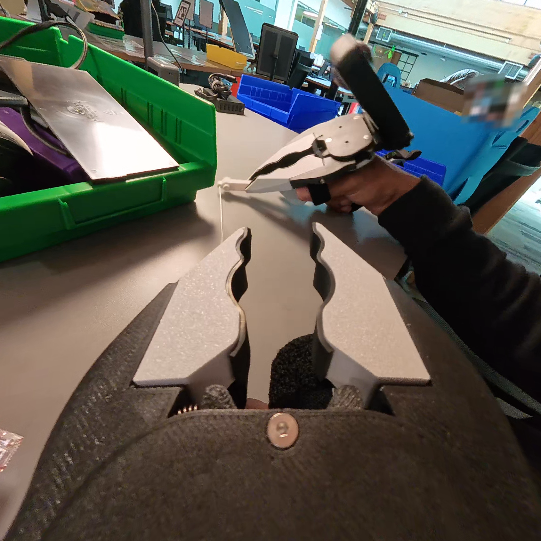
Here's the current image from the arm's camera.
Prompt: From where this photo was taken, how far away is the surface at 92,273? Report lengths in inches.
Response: About 7.8 in.

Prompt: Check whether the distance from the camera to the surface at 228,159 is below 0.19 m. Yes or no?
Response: No.

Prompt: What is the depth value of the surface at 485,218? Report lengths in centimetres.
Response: About 129.3 cm.

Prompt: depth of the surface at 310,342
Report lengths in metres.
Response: About 0.180 m.

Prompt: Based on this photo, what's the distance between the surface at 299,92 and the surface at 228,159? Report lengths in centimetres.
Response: About 71.2 cm.

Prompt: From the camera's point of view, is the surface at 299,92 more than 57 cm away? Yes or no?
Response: Yes.

